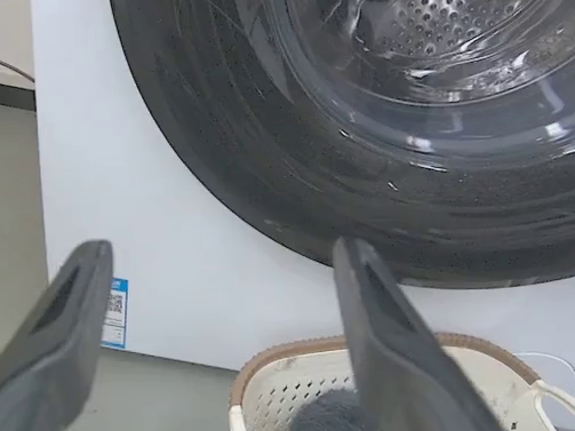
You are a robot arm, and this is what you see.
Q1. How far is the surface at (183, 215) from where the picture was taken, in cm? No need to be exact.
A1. 48 cm

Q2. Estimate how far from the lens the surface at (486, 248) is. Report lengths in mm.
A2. 455 mm

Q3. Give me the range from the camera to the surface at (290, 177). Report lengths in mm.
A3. 422 mm

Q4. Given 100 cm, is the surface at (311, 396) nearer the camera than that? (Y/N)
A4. Y

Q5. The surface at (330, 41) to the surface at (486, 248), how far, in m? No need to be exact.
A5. 0.20 m

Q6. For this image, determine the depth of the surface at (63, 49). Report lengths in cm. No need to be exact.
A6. 39 cm

